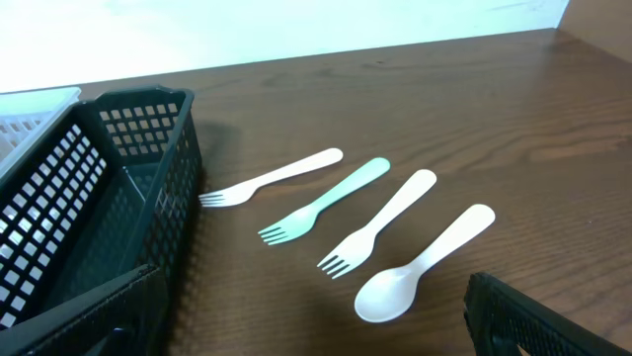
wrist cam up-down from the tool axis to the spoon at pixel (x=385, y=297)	down by 10.8 centimetres
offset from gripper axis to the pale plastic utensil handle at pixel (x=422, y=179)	right by 11.0 centimetres / down by 6.7 centimetres
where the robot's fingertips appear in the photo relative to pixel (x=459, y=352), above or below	above
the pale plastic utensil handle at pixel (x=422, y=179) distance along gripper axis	22.5 centimetres
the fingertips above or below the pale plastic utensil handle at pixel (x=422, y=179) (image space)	below
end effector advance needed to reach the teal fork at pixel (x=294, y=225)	17.8 centimetres
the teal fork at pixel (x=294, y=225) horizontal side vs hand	left
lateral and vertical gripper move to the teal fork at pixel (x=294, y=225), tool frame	left by 1.8 centimetres / down by 9.2 centimetres
